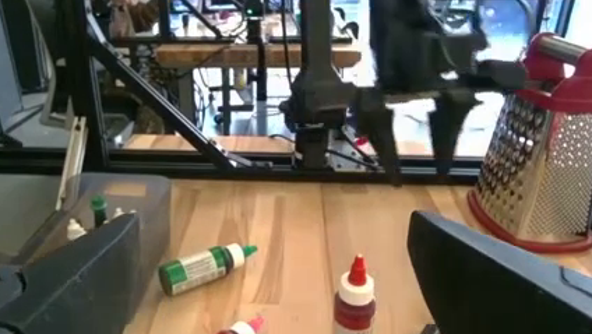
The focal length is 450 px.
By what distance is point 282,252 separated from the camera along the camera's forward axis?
0.573 meters

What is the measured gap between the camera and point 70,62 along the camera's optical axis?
64.7 centimetres

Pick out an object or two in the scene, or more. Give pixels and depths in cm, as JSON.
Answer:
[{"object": "red-handled grater", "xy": [545, 150], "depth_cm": 55.7}]

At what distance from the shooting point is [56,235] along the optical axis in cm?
55.9

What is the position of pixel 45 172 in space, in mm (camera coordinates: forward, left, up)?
(759, 443, -10)

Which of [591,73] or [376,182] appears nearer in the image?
[591,73]

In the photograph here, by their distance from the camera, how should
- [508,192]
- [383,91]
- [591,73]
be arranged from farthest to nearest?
[508,192], [591,73], [383,91]

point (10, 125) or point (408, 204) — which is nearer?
point (408, 204)

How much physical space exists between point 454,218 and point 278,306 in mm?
304

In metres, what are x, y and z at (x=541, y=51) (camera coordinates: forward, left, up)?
(0.588, -0.297, 0.142)

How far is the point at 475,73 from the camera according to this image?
40.4cm

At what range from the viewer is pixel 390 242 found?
23.70 inches

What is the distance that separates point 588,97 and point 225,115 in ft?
8.043

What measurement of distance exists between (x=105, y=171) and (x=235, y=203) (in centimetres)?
23.8

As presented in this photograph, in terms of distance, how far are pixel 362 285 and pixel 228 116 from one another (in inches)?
99.37

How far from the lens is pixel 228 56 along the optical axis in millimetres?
1686

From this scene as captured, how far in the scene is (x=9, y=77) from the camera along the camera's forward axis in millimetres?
3194

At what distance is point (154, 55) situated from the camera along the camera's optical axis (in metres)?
1.720
